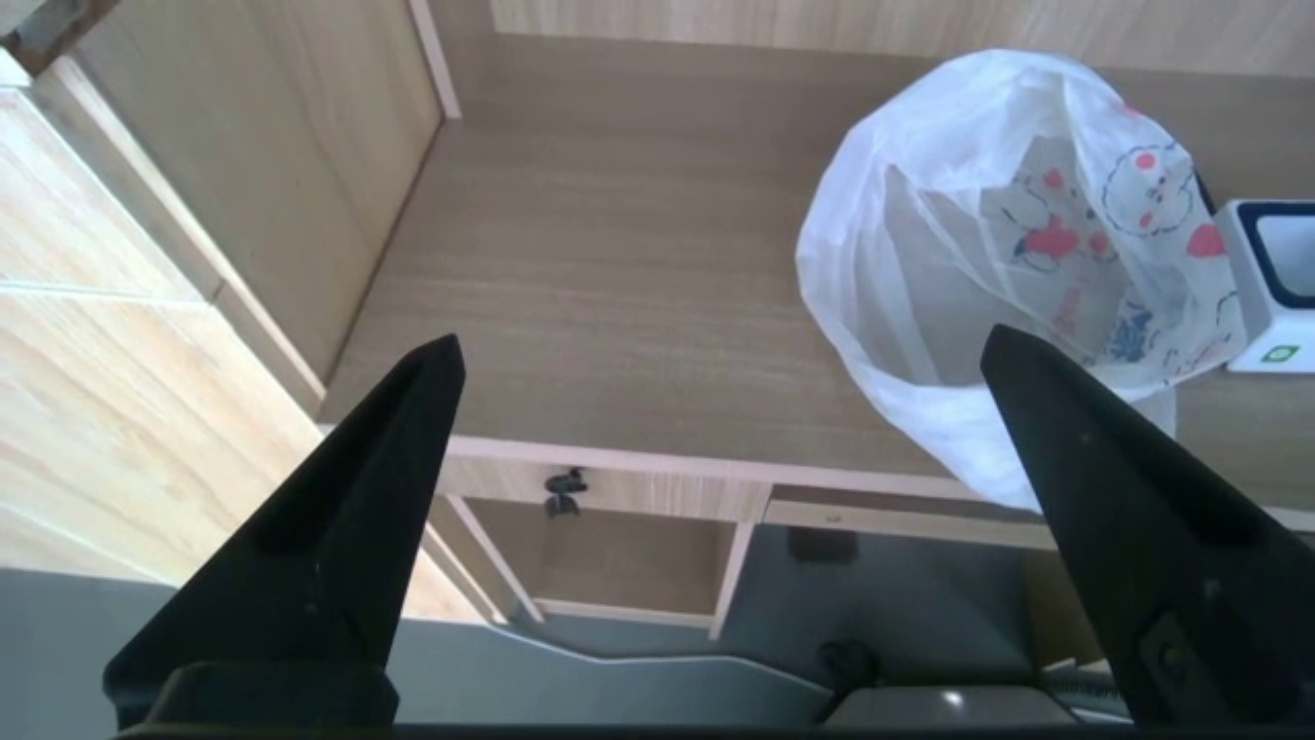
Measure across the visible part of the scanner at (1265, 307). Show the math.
Actual size ~ 12.3 cm
Opposite edges: (1265, 200), (1265, 373)
Size in pixels = 373 - 200 = 173 px
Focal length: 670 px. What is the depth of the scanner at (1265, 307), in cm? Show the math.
Depth = focal length * actual size / size in pixels = 670 * 12.3 / 173 = 47.6 cm
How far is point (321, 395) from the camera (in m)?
0.46
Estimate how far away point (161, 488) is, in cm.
61.5
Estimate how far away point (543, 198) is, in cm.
56.0
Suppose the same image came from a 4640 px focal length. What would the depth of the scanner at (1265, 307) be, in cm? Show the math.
Depth = focal length * actual size / size in pixels = 4640 * 12.3 / 173 = 329.9 cm
